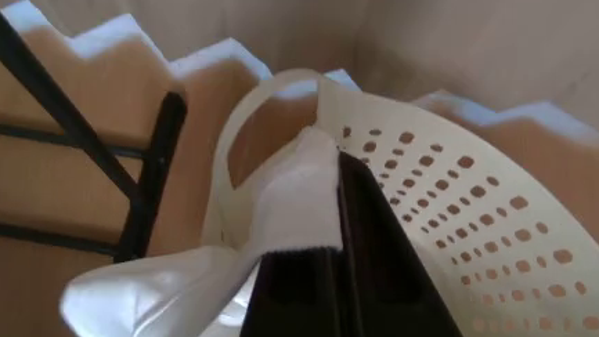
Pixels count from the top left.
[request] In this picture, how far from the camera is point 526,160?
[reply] 856 mm
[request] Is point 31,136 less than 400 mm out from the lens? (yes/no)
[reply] no
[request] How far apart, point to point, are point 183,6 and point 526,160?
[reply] 670 mm
